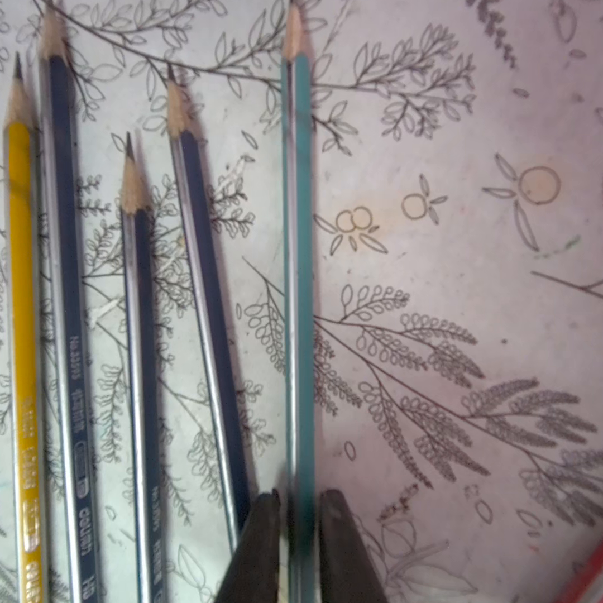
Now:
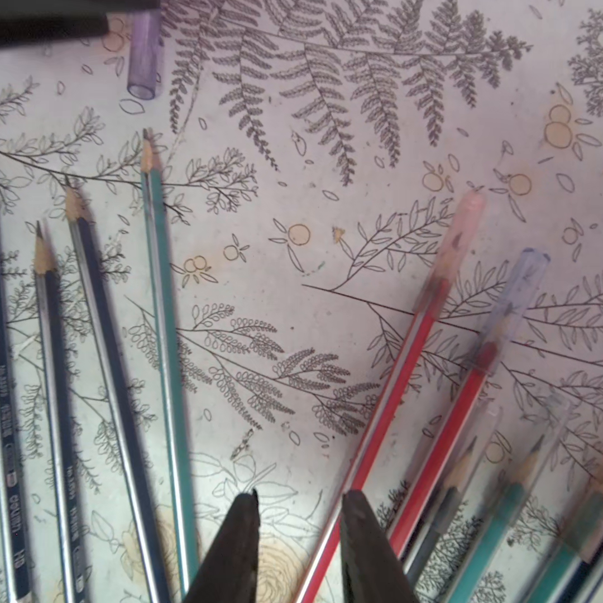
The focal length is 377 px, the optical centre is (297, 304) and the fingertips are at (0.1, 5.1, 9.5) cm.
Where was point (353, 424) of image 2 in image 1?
[589, 511]
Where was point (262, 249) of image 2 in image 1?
[469, 206]
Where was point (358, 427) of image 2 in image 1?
[596, 517]
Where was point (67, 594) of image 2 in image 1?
out of view
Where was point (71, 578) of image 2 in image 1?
out of view
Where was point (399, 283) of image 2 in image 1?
out of view
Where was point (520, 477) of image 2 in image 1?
out of view
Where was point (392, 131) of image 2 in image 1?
out of view
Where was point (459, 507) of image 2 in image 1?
out of view
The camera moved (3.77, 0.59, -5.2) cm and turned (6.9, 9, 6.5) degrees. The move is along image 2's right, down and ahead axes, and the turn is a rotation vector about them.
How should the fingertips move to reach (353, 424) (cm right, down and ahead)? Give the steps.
Match in image 1: (589, 511)
Lens distortion: small
Corrected for the turn = (589, 511) rotated by (-6.9, -9, -6.5) degrees = (541, 517)
Disparity in x = 541 - 353 = 188 px
Pixels from centre = 541 - 297 = 244 px
Depth = (focal length · move right - pixels from centre · move ahead) / disparity = (377 · 3.77 - 244 · (-5.2)) / 188 = (1421.29 - (-1268.8)) / 188 = 2690.09 / 188 = 14.3 cm
Right of the camera ≈ 2.1 cm
Down from the camera ≈ 4.3 cm
From the fingertips = (right, down, depth) - fingertips = (2.1, 4.3, 14.3) - (0.1, 5.1, 9.5) = (2.0, -0.8, 4.8) cm
If I closed now, would that point be between the fingertips? no
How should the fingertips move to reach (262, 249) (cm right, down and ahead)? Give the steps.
Match in image 1: (469, 206)
Lens distortion: small
Corrected for the turn = (469, 206) rotated by (-6.9, -9, -6.5) degrees = (390, 243)
Disparity in x = 390 - 262 = 128 px
Pixels from centre = 390 - 297 = 93 px
Depth = (focal length · move right - pixels from centre · move ahead) / disparity = (377 · 3.77 - 93 · (-5.2)) / 128 = (1421.29 - (-483.6)) / 128 = 1904.89 / 128 = 14.9 cm
Right of the camera ≈ -1.4 cm
Down from the camera ≈ -2.0 cm
From the fingertips = (right, down, depth) - fingertips = (-1.4, -2.0, 14.9) - (0.1, 5.1, 9.5) = (-1.5, -7.1, 5.4) cm
If I closed now, would that point be between the fingertips? no
